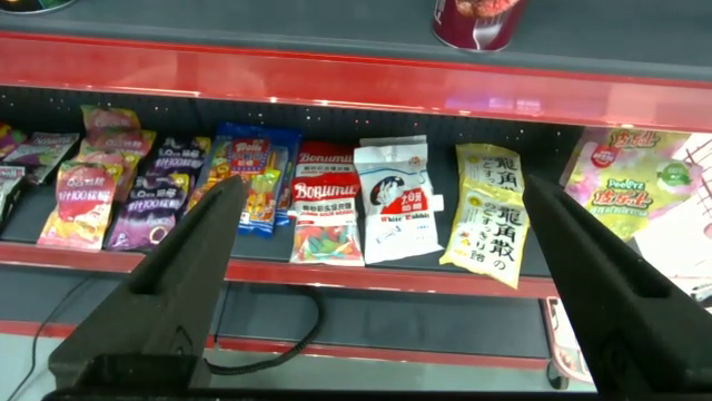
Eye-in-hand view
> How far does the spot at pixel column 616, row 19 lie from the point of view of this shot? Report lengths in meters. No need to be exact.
0.32 meters.
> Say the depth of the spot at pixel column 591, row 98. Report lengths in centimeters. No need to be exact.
29 centimeters.
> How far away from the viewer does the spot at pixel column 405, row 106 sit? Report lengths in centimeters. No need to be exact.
29 centimeters.
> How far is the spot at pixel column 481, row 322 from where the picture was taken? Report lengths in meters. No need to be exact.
0.98 meters.
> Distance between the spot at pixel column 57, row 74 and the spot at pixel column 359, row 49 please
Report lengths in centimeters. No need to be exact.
24 centimeters.
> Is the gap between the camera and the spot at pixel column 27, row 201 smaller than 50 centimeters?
No.
